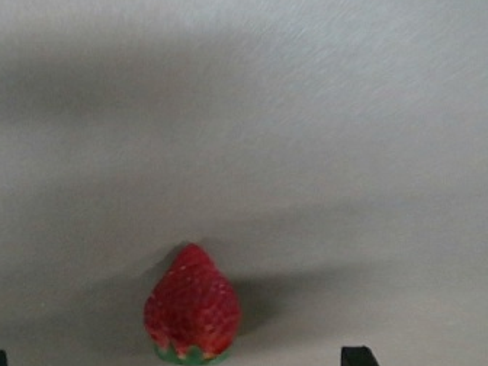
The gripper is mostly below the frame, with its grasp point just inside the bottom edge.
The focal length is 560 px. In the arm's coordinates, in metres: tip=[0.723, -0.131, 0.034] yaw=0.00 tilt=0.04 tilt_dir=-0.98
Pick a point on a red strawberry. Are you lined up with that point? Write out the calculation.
Red strawberry: pixel (190, 308)
Spot straight below the gripper: (177, 332)
Gap right in the picture ≈ 0.004 m
Gap up in the picture ≈ 0.006 m
Picture right, in the arm's axes = (cos(yaw), sin(yaw)) = (cos(0.00), sin(0.00)) = (1.000, 0.000)
Picture up, in the arm's axes = (-sin(yaw), cos(yaw)) = (0.000, 1.000)
Move = gap right · picture right + gap up · picture up = 0.004 · (1.000, 0.000) + 0.006 · (0.000, 1.000) = (0.004, 0.006) m
Target = tip + move = (0.723, -0.131) + (0.004, 0.006) = (0.727, -0.125) m
Distance to move = √(0.004² + 0.006²) = 0.007 m
Lined up (within 0.02 m)? 0.007 < 0.02, so yes
